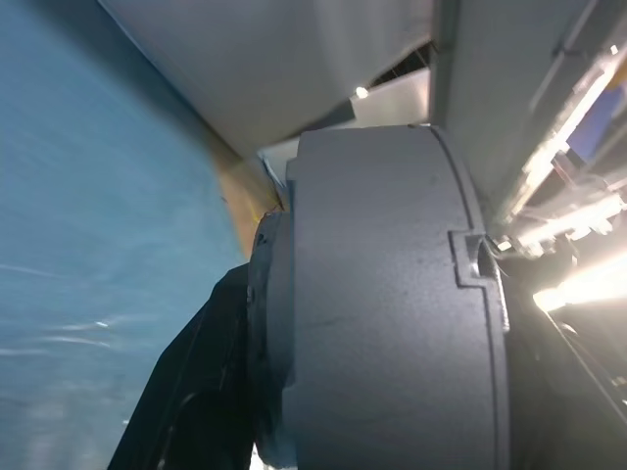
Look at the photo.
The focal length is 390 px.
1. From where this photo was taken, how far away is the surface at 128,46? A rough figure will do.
Somewhere near 54 centimeters.
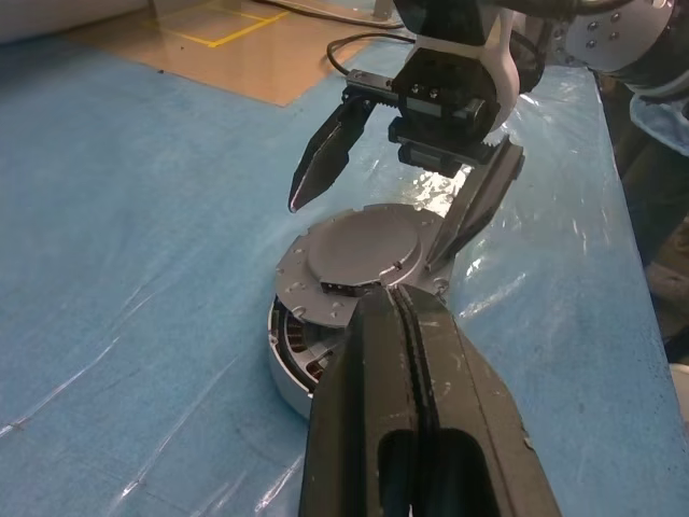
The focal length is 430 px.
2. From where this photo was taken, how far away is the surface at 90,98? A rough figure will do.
Somewhere near 41 centimeters.
